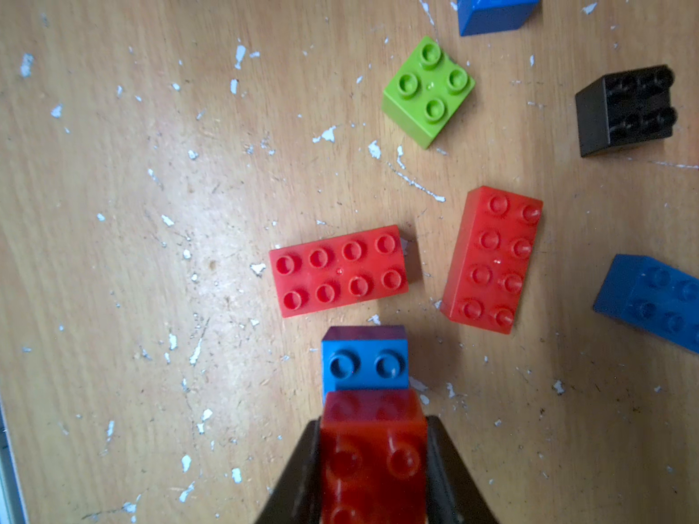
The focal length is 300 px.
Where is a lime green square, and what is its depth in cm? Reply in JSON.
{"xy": [428, 89], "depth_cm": 13.8}
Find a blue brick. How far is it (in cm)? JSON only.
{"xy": [365, 366], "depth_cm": 9.9}
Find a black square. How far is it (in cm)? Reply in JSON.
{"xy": [625, 111], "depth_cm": 14.1}
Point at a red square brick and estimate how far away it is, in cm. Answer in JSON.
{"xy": [372, 463], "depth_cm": 7.8}
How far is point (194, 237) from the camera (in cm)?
16.0
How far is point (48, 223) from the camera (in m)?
0.160
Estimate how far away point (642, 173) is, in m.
0.160
